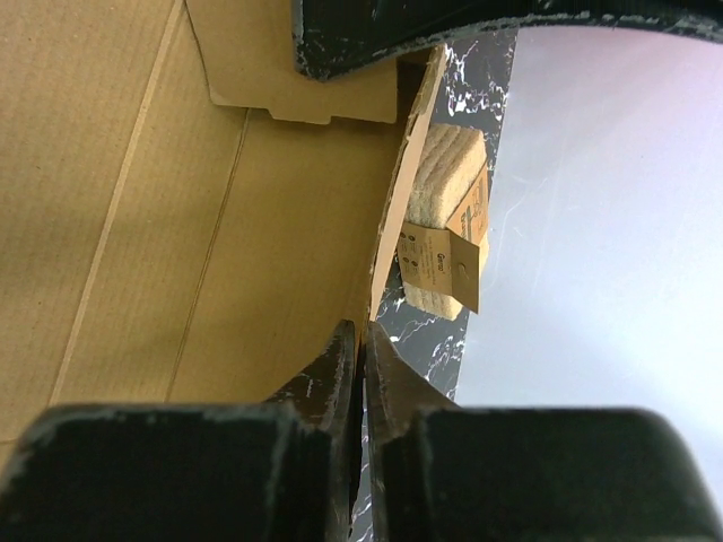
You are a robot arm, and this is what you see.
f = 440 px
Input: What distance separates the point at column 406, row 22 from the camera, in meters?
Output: 0.118 meters.
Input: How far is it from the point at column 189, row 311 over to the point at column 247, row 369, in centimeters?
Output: 3.6 centimeters.
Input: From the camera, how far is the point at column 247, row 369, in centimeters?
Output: 18.5 centimeters.
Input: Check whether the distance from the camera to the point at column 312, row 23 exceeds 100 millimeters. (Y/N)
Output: Y.
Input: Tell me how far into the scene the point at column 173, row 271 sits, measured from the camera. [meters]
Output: 0.180 meters.
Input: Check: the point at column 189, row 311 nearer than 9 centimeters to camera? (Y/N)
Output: N.
